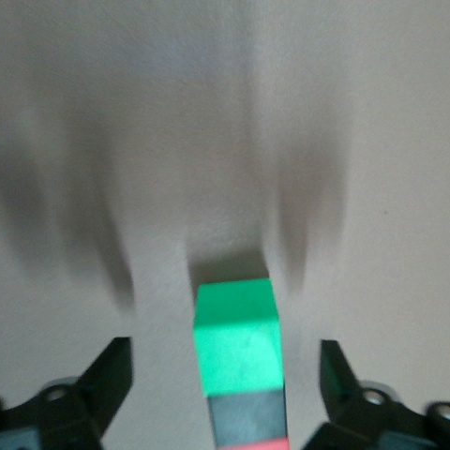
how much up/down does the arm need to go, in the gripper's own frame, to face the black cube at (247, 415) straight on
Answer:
13 millimeters down.
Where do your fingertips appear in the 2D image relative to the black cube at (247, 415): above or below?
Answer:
Above.
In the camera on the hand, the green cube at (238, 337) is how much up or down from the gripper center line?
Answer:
24 millimeters up.
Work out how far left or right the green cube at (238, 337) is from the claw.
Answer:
6 millimeters to the right.
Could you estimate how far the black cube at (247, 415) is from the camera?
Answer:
148 millimeters.
